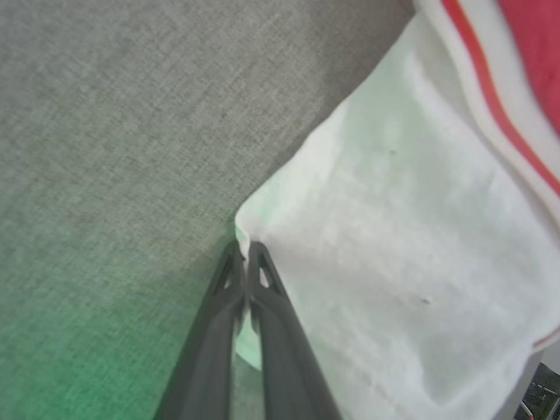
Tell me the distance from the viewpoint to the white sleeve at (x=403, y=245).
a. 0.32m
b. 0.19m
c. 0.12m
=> c. 0.12m
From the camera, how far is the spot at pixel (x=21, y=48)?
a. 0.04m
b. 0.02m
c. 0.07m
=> c. 0.07m
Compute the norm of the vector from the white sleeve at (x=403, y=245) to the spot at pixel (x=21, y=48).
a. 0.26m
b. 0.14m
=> b. 0.14m
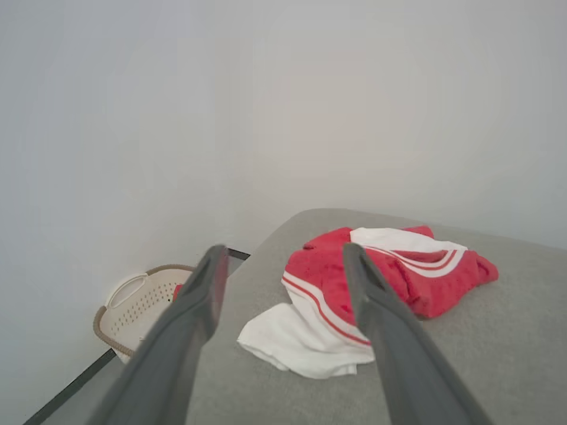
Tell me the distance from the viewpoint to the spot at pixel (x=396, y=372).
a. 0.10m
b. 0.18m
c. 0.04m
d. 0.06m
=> d. 0.06m
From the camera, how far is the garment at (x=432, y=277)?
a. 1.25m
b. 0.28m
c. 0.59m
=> b. 0.28m
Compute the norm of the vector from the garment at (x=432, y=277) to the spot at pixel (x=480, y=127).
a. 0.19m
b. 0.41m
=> b. 0.41m
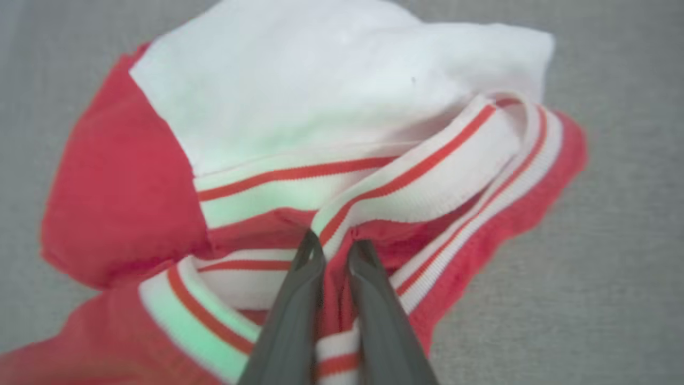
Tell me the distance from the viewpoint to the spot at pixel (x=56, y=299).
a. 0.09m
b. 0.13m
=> b. 0.13m
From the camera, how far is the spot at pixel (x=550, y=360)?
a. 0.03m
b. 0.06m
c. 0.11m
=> c. 0.11m
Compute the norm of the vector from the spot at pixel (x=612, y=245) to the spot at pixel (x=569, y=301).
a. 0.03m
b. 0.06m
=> a. 0.03m
